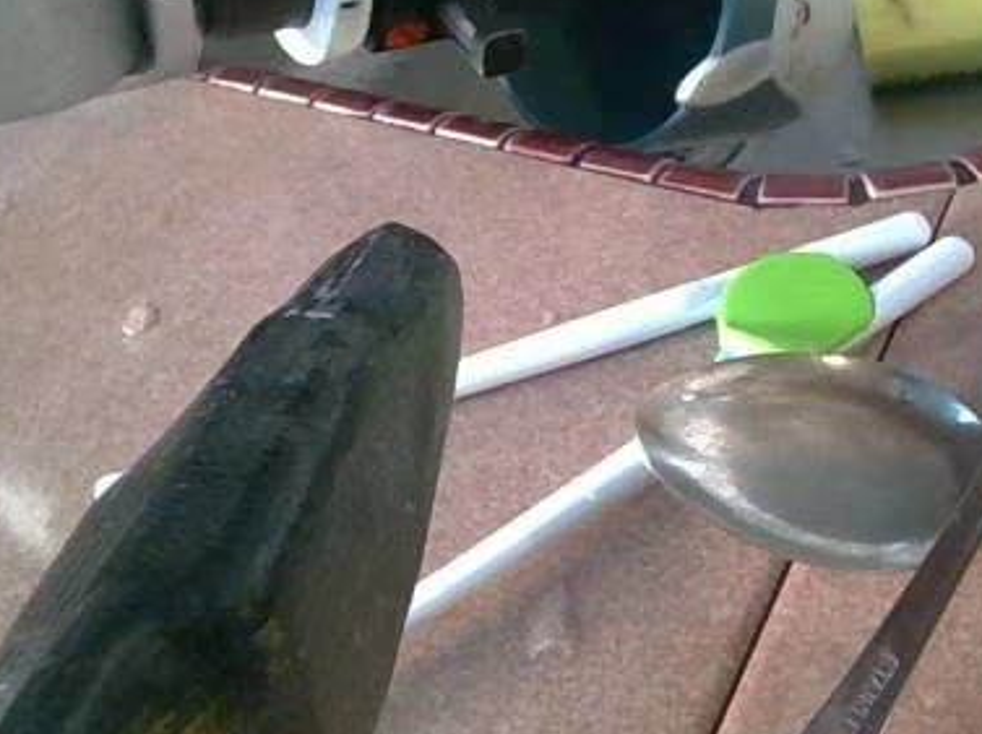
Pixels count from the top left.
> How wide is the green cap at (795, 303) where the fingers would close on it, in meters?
It measures about 0.026 m.
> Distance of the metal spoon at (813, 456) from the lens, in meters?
0.154 m or so.
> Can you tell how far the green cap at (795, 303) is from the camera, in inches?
Somewhere near 7.0 in.
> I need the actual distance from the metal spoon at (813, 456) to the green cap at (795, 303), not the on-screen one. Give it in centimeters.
3.1 cm or so.
